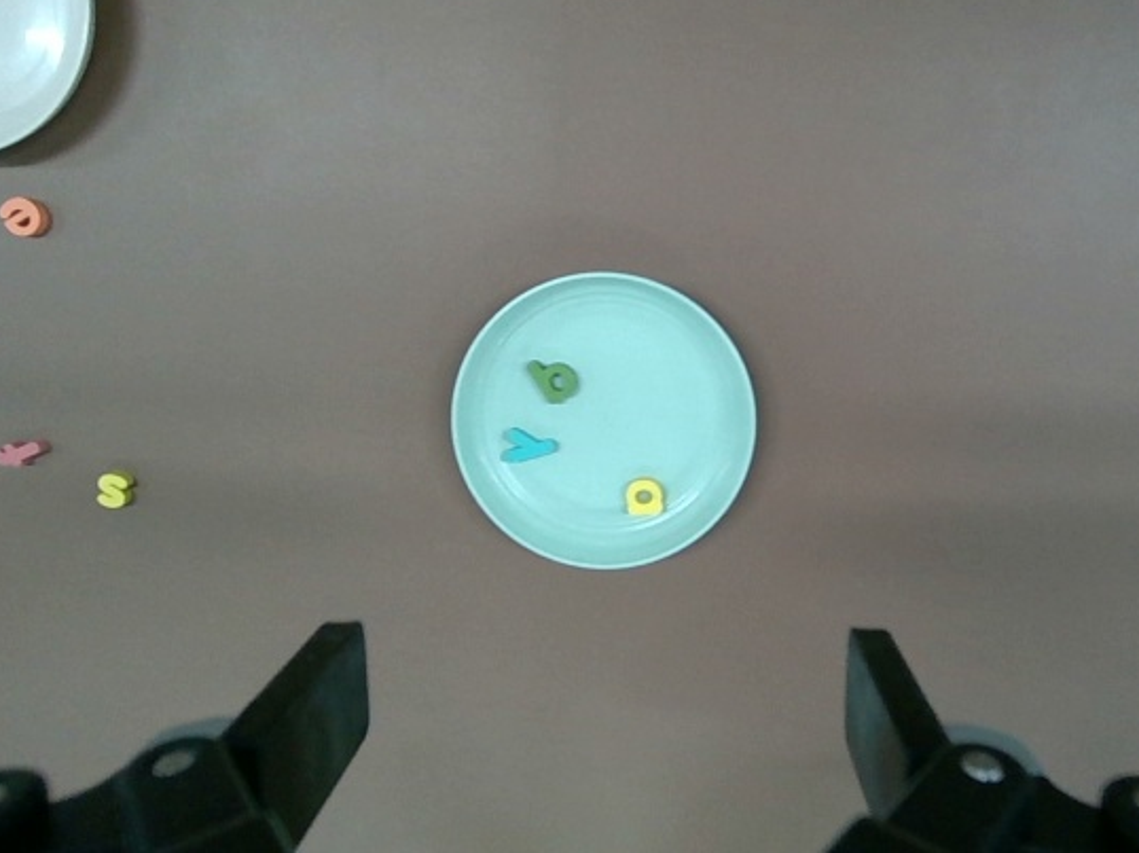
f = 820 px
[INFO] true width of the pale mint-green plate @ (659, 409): 7.8 in
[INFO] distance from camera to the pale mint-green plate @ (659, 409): 21.8 in
